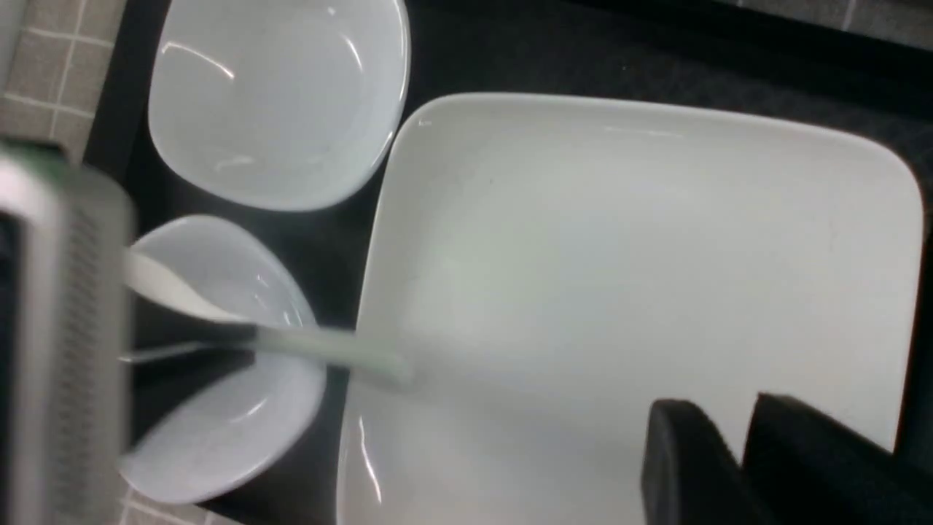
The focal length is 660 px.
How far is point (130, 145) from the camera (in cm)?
33.2
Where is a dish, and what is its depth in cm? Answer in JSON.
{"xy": [280, 74], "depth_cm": 33.7}
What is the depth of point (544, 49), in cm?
32.1
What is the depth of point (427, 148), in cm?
31.4
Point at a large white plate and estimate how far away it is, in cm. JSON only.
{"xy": [636, 252], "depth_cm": 31.0}
